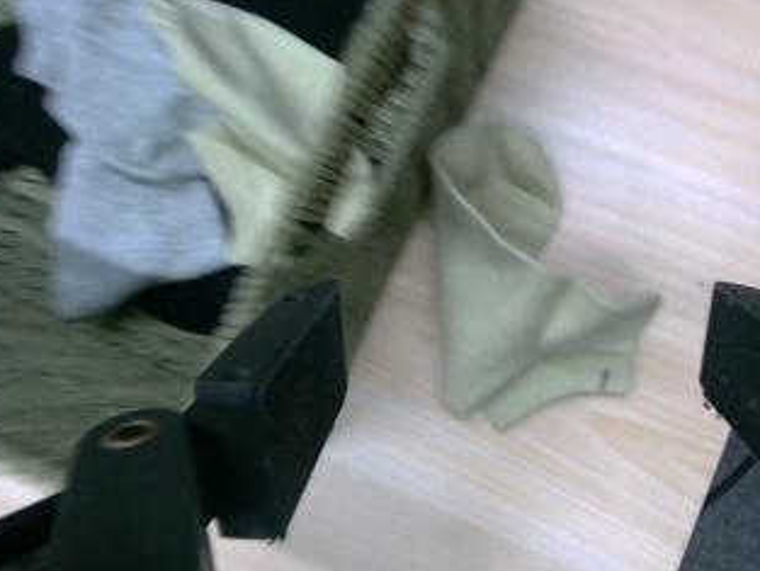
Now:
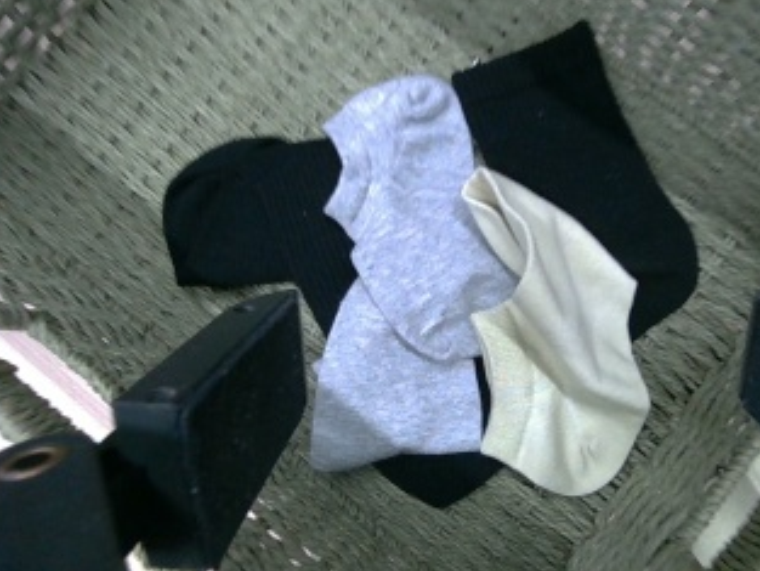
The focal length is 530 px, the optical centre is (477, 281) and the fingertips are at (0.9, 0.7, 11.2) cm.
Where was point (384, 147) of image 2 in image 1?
[71, 1]
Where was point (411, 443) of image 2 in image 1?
[155, 267]
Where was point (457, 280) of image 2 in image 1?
[162, 104]
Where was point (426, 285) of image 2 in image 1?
[127, 113]
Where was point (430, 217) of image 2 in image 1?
[127, 55]
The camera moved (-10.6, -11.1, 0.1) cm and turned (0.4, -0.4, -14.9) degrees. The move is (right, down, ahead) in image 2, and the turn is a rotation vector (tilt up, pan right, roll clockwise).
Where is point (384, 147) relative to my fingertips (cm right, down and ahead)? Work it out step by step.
Match in image 1: (71, 1)
Lens distortion: small
Corrected for the turn = (71, 1) rotated by (-0.4, 0.4, 14.9) degrees = (163, -86)
Disparity in y = -86 − 147 = -233 px
Pixels from centre = -86 − 281 = -367 px
Depth = (focal length × move down − pixels from centre × move ahead) ÷ disparity = (530 × (-11.1) − (-367) × 0.1) ÷ (-233) = (-5883 − (-36.7)) ÷ (-233) = -5846.3 ÷ (-233) = 25.1 cm
Right of the camera = (x − centre x) × depth ÷ focal length = (384 − 477) × 25.1 ÷ 530 = -4.4 cm
Down from the camera = (y − centre y) × depth ÷ focal length = (147 − 281) × 25.1 ÷ 530 = -6.3 cm
Offset = (right, down, depth) − fingertips = (-4.4, -6.3, 25.1) − (0.9, 0.7, 11.2) = (-5.3, -7.0, 13.9) cm
Is that point where the fingertips would close? no
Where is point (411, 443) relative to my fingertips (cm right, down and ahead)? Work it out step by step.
Match in image 1: (155, 267)
Lens distortion: small
Corrected for the turn = (155, 267) rotated by (-0.4, 0.4, 14.9) degrees = (174, 189)
Disparity in y = 189 − 443 = -254 px
Pixels from centre = 189 − 281 = -92 px
Depth = (focal length × move down − pixels from centre × move ahead) ÷ disparity = (530 × (-11.1) − (-92) × 0.1) ÷ (-254) = (-5883 − (-9.2)) ÷ (-254) = -5873.8 ÷ (-254) = 23.1 cm
Right of the camera = (x − centre x) × depth ÷ focal length = (411 − 477) × 23.1 ÷ 530 = -2.9 cm
Down from the camera = (y − centre y) × depth ÷ focal length = (443 − 281) × 23.1 ÷ 530 = 7.1 cm
Offset = (right, down, depth) − fingertips = (-2.9, 7.1, 23.1) − (0.9, 0.7, 11.2) = (-3.8, 6.4, 11.9) cm
Is that point where the fingertips would close? no
